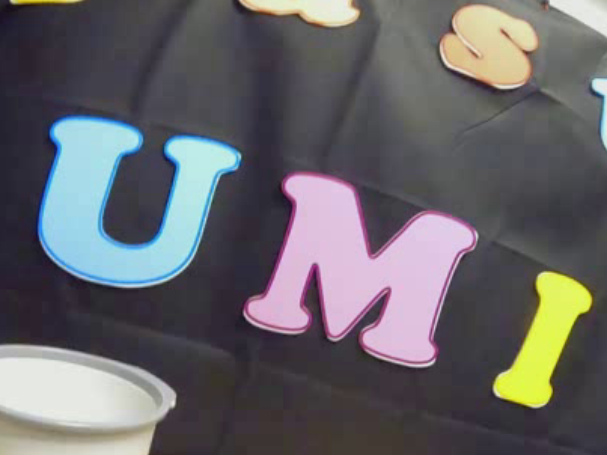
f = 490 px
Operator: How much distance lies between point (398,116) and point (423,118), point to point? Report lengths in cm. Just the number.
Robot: 4.8
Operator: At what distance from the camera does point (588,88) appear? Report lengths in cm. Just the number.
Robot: 90.3
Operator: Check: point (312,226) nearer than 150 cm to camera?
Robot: yep
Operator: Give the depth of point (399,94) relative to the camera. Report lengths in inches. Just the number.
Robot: 32.4
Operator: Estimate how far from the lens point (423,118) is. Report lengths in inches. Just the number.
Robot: 32.5
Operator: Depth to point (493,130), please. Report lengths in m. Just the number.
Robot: 0.848
